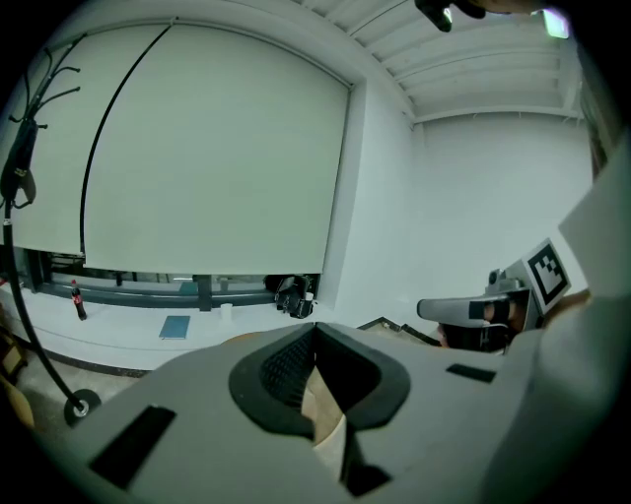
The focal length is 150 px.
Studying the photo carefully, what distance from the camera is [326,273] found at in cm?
126.8

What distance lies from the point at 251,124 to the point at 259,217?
612 millimetres

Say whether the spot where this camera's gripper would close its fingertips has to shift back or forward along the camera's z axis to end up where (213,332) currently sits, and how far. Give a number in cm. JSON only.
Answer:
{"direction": "forward", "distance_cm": 59.3}

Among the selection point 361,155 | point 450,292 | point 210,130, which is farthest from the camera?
point 450,292

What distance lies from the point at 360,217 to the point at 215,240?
3.381ft

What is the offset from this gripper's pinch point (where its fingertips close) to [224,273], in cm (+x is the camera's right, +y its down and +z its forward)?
(-57.5, 8.0, 73.3)

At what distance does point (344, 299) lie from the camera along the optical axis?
4.051 ft

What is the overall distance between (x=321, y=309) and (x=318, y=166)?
1.162m

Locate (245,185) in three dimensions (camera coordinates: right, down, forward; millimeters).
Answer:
(-419, -404, 813)

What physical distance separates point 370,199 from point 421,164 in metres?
1.153

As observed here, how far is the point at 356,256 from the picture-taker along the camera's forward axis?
3.930ft

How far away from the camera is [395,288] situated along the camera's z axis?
1758 mm

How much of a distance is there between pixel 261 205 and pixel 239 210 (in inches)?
5.71

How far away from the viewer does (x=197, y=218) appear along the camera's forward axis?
0.701 metres

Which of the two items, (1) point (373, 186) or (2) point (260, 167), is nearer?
(2) point (260, 167)

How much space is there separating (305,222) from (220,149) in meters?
0.741

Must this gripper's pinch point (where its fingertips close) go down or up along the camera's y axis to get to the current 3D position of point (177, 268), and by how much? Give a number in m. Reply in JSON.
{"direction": "down", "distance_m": 0.042}

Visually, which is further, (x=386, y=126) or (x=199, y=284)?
(x=386, y=126)

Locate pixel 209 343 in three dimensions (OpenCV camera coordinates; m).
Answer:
(-0.576, 0.499, 0.637)

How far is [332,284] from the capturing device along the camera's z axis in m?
1.211

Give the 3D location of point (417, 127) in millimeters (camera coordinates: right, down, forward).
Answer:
(1386, -1691, 1422)

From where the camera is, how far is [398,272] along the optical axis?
1.743 metres

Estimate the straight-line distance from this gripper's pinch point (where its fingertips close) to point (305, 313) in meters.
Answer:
1.025

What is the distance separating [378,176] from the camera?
117.1cm

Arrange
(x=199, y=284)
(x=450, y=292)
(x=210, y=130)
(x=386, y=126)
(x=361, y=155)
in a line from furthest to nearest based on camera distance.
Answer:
1. (x=450, y=292)
2. (x=386, y=126)
3. (x=361, y=155)
4. (x=199, y=284)
5. (x=210, y=130)

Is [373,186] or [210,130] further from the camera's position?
[373,186]

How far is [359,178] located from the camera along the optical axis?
1050mm
